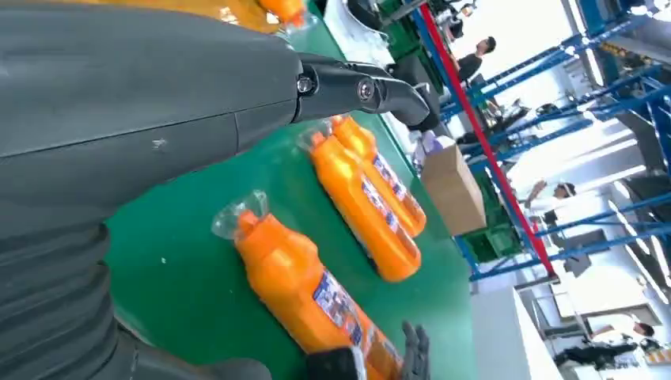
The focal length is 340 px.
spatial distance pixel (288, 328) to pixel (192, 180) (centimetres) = 17.5
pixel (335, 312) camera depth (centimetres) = 35.0
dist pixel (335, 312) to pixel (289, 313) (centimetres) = 5.0
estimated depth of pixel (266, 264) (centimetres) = 31.5
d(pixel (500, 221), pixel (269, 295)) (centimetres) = 256.5
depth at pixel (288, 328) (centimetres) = 33.9
